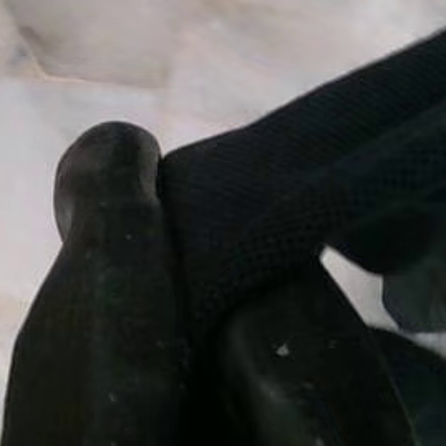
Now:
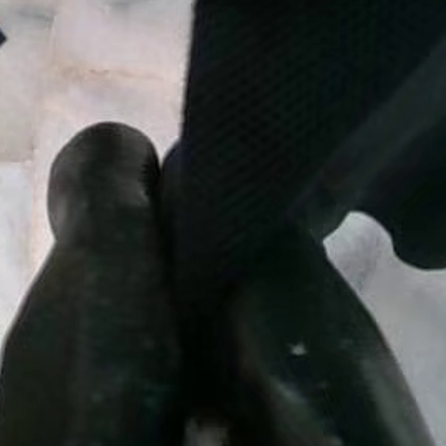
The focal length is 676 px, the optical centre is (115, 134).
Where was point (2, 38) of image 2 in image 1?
out of view
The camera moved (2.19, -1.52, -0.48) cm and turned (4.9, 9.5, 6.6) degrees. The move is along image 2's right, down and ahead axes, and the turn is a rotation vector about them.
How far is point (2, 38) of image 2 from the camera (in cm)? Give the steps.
In image 1: out of view, so can't triangulate
Depth by eye ~ 87.0 cm
